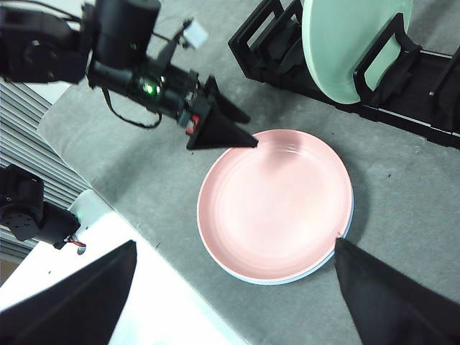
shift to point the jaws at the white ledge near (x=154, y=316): left 10.9 cm and down 26.7 cm
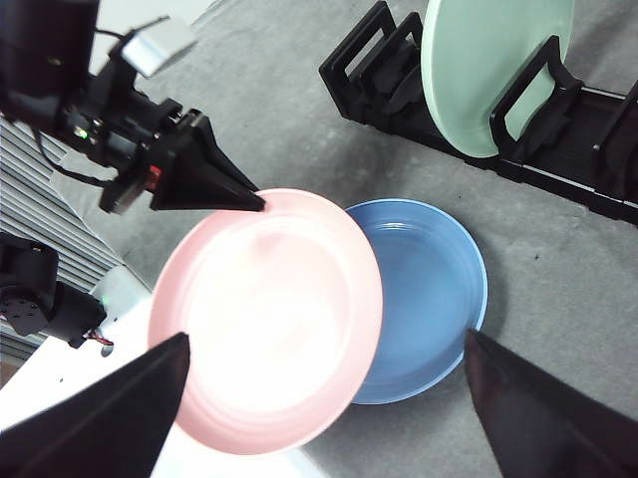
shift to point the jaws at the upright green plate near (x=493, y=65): right 15.3 cm and up 7.0 cm
